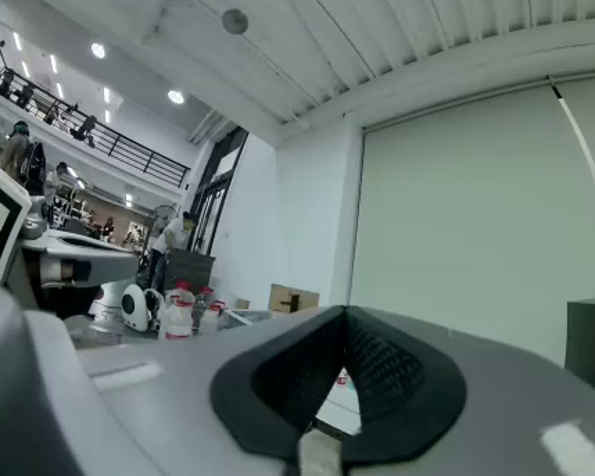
- Where along the depth axis is the point at (x=386, y=222), counting from the camera? Give it in cm. Write numbers in words.
- One hundred forty-six centimetres.
- Find the depth of the point at (x=178, y=330). Give it in cm. Write numbers in words.
- One hundred sixty-seven centimetres.
- Say the depth of the point at (x=372, y=303). Give it in cm. Write numbers in words.
- One hundred forty centimetres.
- Tell me how far into the scene the point at (x=352, y=256) sits, measured from the camera. Give it in cm. Write numbers in words.
- One hundred sixty-three centimetres.
- How far does the point at (x=486, y=213) lie from the point of view of this shot? Give it in cm. Write numbers in words.
- Ninety-four centimetres.
- Find the distance between the point at (x=314, y=226) and the camera. Give it in cm. Write numbers in words.
- One hundred seventy-five centimetres.
- How far do you reckon the point at (x=314, y=226) is from the point at (x=486, y=213)? Give it in cm. Write numbers in words.
- One hundred twenty-seven centimetres.
- Need depth of the point at (x=490, y=272) from the camera. Give it in cm. Write numbers in words.
- Eighty-eight centimetres.
